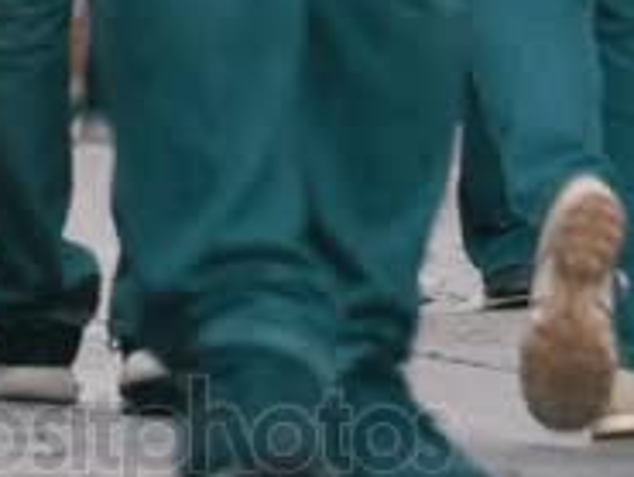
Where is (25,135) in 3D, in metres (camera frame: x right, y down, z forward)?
(-0.41, -0.15, 13.25)

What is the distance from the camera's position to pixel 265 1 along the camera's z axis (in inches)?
341

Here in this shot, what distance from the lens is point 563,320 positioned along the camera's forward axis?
11.0 metres

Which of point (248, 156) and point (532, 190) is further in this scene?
point (532, 190)

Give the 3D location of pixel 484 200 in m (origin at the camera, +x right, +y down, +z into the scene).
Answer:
(0.32, -0.07, 17.73)

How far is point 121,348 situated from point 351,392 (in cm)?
407

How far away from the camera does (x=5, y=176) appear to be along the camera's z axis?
13.2m

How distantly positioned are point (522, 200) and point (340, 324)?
11.7 feet

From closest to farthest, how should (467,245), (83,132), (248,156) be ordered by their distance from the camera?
(248,156) → (467,245) → (83,132)

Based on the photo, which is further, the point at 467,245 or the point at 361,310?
the point at 467,245

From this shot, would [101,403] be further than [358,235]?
Yes

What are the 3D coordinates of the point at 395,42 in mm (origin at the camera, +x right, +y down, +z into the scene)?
(74, -184, 8839)

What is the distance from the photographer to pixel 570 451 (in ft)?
36.9

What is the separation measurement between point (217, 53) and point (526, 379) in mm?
2600

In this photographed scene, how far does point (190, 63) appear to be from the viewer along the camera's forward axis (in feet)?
28.2

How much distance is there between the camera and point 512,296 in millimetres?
17215

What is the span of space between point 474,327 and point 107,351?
4.29 ft

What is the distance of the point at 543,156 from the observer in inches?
480

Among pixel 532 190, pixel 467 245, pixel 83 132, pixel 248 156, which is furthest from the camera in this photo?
pixel 83 132

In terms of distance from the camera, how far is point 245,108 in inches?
338

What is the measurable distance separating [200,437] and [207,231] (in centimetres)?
27

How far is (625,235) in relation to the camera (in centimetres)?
1178

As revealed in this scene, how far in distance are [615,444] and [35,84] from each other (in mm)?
1909
